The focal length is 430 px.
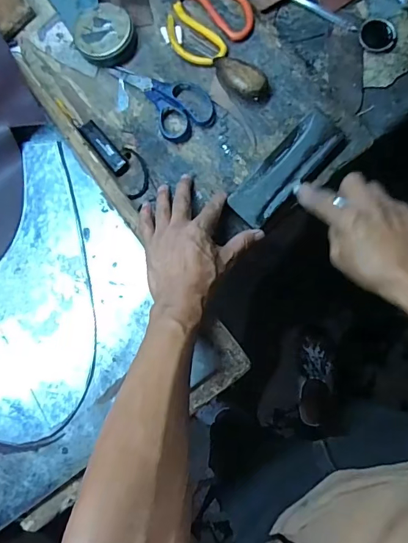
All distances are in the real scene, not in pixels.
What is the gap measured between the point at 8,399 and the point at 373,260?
0.425 m

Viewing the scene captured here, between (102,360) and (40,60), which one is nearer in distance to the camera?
(102,360)

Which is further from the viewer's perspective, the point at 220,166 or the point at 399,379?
the point at 399,379

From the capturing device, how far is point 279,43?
0.521 m

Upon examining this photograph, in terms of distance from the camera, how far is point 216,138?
0.520m

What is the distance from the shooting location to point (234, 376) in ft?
1.492

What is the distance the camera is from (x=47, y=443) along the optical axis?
1.584 ft

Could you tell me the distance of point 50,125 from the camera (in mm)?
535

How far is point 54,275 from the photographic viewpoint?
0.510 m

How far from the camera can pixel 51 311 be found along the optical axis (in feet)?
1.656

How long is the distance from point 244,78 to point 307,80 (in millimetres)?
78

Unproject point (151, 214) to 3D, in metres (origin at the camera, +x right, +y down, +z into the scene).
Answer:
(-0.060, -0.065, 0.487)

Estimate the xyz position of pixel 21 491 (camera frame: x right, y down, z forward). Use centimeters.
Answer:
(-20.4, 24.6, 48.3)

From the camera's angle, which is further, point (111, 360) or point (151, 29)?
point (151, 29)

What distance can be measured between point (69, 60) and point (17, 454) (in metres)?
0.497

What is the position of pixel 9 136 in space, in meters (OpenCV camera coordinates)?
(-0.232, -0.161, 0.516)

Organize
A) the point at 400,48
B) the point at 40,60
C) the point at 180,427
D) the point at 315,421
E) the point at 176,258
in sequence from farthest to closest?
the point at 315,421
the point at 40,60
the point at 400,48
the point at 176,258
the point at 180,427

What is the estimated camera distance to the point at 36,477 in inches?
19.02

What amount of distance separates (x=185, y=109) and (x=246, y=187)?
0.417 feet

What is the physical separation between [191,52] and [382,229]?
0.327 m

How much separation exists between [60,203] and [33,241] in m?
0.057

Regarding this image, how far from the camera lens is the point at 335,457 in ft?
1.705

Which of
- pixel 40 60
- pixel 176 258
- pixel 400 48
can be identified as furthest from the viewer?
pixel 40 60
